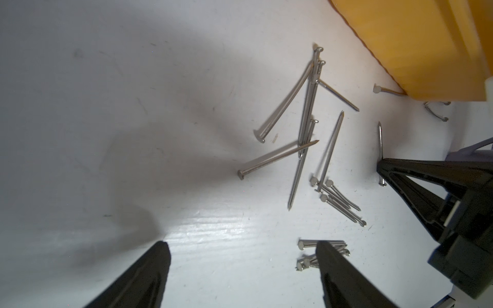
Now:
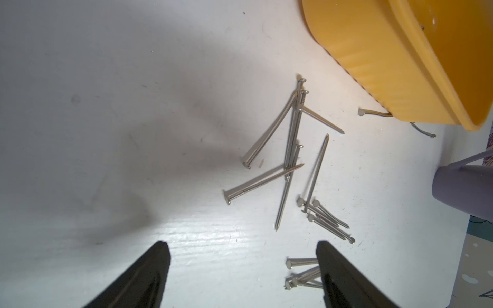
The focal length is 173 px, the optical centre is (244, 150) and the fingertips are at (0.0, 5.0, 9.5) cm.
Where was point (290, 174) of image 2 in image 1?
[304, 152]
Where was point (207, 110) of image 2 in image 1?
[220, 77]
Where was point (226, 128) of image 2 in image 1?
[239, 98]
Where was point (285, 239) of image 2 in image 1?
[297, 219]
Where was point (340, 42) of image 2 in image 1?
[360, 8]
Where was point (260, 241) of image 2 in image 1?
[273, 221]
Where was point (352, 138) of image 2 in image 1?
[366, 117]
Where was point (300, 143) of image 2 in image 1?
[314, 118]
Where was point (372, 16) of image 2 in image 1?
out of view
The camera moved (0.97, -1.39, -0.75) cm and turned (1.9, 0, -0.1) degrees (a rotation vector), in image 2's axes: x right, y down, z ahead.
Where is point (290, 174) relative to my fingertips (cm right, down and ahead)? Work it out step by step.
Same point in image 1: (304, 152)
Lens distortion: small
Corrected for the turn = (304, 152) rotated by (-1.9, 0, 0.1) degrees = (304, 158)
Parallax in y = 158 - 174 = -16 px
Pixels from centre = 158 - 150 = 8 px
Depth = (focal length × move down - pixels from centre × move ahead) / parallax = (173 × (-1.39) - 8 × (-0.75)) / (-16) = (-240.47 - (-6)) / (-16) = -234.47 / (-16) = 14.7 cm
Right of the camera = (x - centre x) × depth / focal length = (290 - 244) × 14.7 / 173 = 3.9 cm
Down from the camera = (y - centre y) × depth / focal length = (174 - 150) × 14.7 / 173 = 2.0 cm
Offset = (right, down, depth) - fingertips = (3.9, 2.0, 14.7) - (0.0, 5.0, 9.5) = (3.9, -3.0, 5.2) cm
Between the fingers? no
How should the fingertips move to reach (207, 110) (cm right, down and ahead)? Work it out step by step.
Same point in image 1: (220, 77)
Lens distortion: small
Corrected for the turn = (220, 77) rotated by (-1.9, 0, 0.1) degrees = (220, 84)
Parallax in y = 84 - 110 = -26 px
Pixels from centre = 84 - 150 = -66 px
Depth = (focal length × move down - pixels from centre × move ahead) / parallax = (173 × (-1.39) - (-66) × (-0.75)) / (-26) = (-240.47 - 49.5) / (-26) = -289.97 / (-26) = 11.2 cm
Right of the camera = (x - centre x) × depth / focal length = (207 - 244) × 11.2 / 173 = -2.4 cm
Down from the camera = (y - centre y) × depth / focal length = (110 - 150) × 11.2 / 173 = -2.6 cm
Offset = (right, down, depth) - fingertips = (-2.4, -2.6, 11.2) - (0.0, 5.0, 9.5) = (-2.4, -7.6, 1.7) cm
Between the fingers? no
